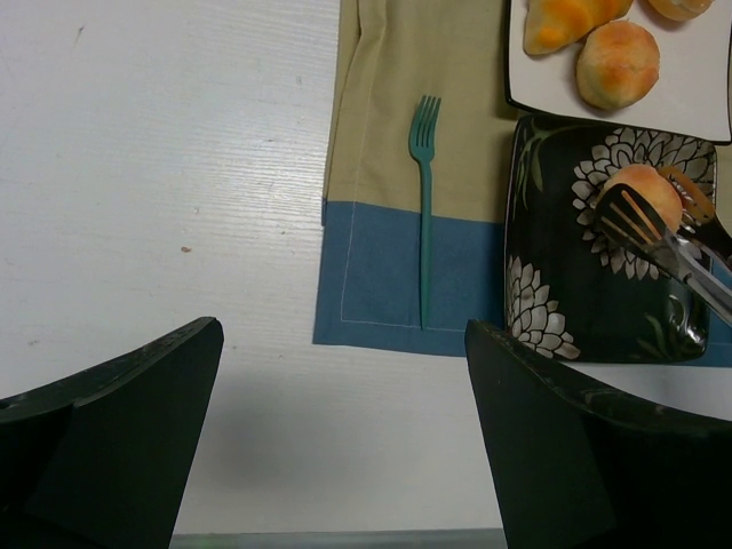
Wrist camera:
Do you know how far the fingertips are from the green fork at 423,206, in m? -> 0.223 meters
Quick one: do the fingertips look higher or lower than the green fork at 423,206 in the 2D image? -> lower
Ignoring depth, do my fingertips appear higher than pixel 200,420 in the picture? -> yes
